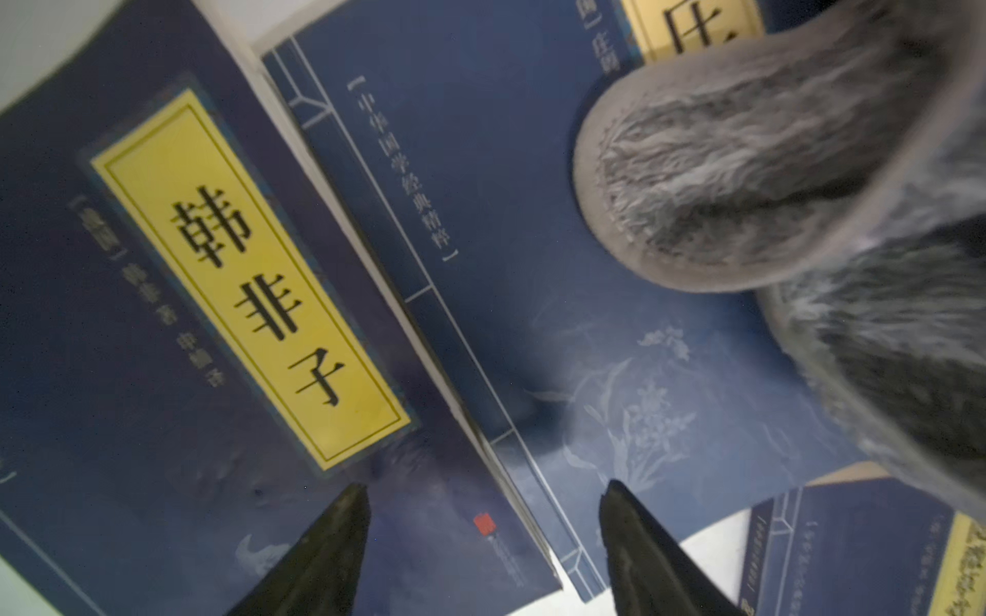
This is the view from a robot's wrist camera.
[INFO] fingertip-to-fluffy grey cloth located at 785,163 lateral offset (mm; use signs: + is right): 69
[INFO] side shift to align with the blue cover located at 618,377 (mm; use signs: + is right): 44
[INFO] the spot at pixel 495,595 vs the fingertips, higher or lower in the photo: lower
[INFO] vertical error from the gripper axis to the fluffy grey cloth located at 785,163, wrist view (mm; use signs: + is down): -79
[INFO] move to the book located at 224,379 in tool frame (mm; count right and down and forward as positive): (-77, -25, 18)
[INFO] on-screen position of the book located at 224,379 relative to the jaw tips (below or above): above
